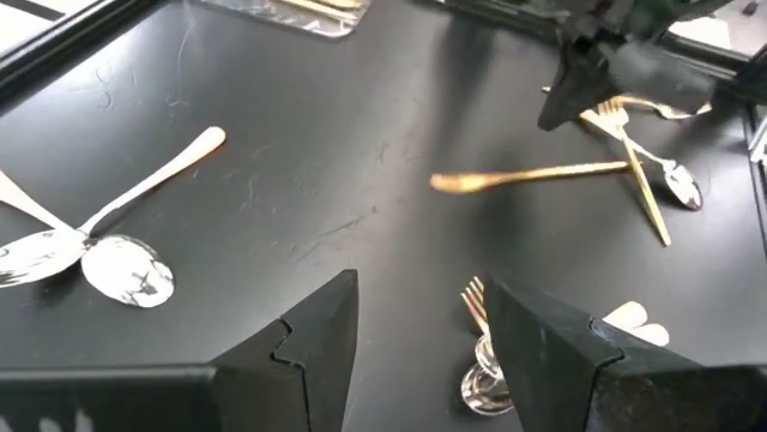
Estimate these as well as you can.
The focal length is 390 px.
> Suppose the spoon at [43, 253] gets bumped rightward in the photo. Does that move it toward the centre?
Yes
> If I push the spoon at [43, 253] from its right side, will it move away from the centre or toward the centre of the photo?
Away from the centre
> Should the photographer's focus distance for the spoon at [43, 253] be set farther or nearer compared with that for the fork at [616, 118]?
Nearer
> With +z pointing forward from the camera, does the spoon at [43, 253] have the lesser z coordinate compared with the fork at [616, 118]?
Yes
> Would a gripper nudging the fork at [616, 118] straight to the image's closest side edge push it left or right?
Right
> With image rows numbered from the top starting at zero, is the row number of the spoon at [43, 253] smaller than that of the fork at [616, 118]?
No
